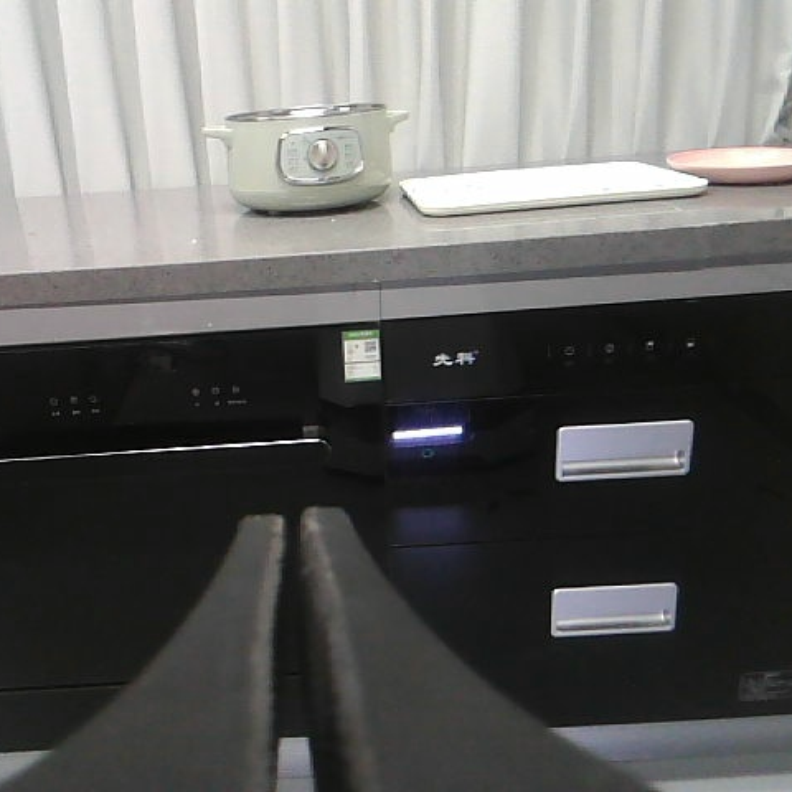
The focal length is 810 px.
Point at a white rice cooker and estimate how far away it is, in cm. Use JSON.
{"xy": [311, 157], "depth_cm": 109.6}
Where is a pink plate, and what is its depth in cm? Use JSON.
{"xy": [740, 164], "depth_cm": 118.6}
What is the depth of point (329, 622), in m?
0.087
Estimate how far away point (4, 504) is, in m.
1.045
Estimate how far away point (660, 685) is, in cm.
115.1
